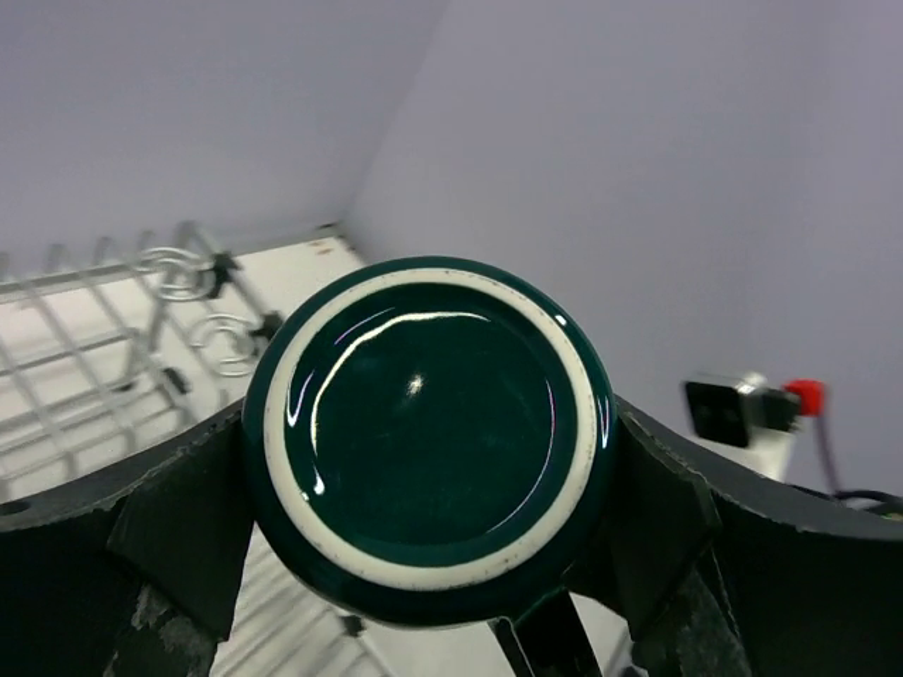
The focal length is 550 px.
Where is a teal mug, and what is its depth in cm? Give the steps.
Pixel: (428, 419)
Edges: (412, 627), (443, 258)
Apparent span = sqrt((443 - 412)^2 + (627 - 258)^2) = 370 px
Real span ≈ 8.0 cm
Depth = focal length * real span / apparent span = 550 * 8.0 / 370 = 11.9 cm
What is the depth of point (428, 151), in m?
0.831
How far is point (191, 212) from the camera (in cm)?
69.1
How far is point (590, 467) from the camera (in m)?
0.116
